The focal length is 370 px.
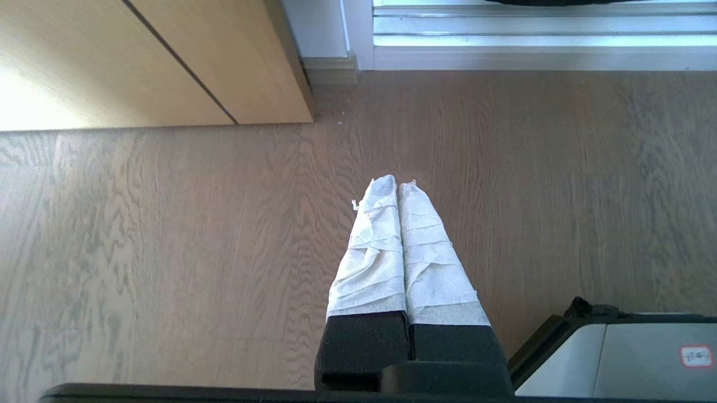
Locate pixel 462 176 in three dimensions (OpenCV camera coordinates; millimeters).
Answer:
(202, -62, 711)

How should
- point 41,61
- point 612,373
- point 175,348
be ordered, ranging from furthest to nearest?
point 175,348, point 41,61, point 612,373

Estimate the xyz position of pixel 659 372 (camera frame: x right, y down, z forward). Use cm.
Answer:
(32.9, 18.0, 39.6)

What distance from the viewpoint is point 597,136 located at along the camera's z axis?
71.6 centimetres

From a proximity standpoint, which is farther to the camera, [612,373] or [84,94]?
[84,94]

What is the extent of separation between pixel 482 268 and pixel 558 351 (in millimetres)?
268

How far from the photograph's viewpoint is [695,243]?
66.5 cm

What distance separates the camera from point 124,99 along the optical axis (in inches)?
24.80

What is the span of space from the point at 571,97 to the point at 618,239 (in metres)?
0.294

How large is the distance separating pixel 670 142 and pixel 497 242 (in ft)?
1.317

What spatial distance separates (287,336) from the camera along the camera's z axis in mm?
660

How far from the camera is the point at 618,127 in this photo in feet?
2.355

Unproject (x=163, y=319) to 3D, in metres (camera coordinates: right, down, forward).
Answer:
(-0.364, 0.208, 0.677)

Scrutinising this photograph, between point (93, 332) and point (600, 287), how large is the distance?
939 mm

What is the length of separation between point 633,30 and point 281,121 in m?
0.689

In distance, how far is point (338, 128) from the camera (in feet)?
2.434

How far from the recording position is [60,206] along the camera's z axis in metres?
0.731

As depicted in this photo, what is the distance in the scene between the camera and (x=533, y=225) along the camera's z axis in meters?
0.685

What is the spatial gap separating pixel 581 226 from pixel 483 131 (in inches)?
10.11

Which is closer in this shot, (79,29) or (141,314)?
(79,29)

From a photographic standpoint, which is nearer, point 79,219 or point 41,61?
point 41,61

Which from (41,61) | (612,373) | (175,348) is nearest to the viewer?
(612,373)

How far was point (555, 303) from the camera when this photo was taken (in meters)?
0.654
